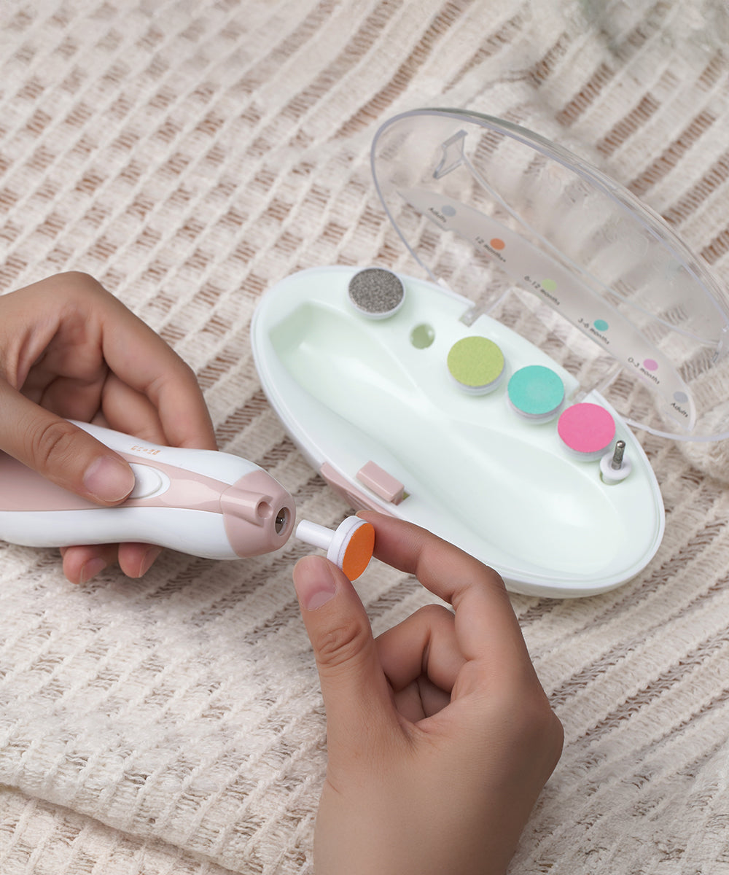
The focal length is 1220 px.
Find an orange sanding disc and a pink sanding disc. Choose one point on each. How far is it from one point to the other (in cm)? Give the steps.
Orange sanding disc: at (359, 550), depth ≈ 26.5 cm
Pink sanding disc: at (586, 428), depth ≈ 33.1 cm
Difference across the image ≈ 6.7 cm
Depth difference = 33.1 - 26.5 = 6.6 cm
Distance = √(difference across the image² + depth difference²) = √(6.7² + 6.6²) = 9.4 cm
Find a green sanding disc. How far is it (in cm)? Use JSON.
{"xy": [476, 364], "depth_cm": 34.5}
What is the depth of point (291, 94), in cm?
40.8
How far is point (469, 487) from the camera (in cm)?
33.8
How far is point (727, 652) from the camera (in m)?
0.309
